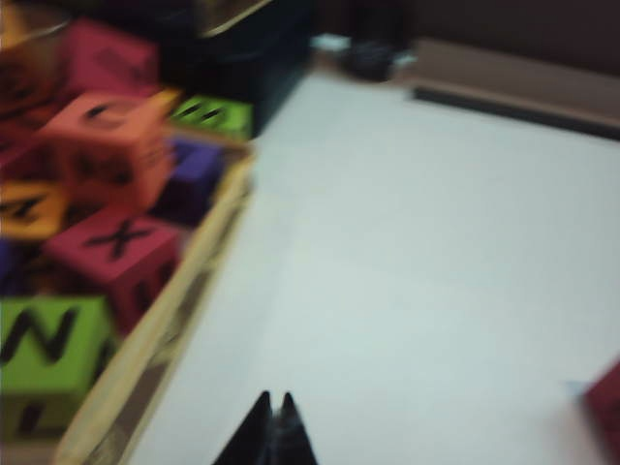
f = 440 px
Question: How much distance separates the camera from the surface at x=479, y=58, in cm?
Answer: around 64.1 cm

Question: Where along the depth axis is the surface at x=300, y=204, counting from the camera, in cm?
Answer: around 38.7 cm

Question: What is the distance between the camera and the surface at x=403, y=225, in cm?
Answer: around 38.7 cm

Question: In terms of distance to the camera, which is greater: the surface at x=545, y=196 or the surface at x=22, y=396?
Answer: the surface at x=545, y=196

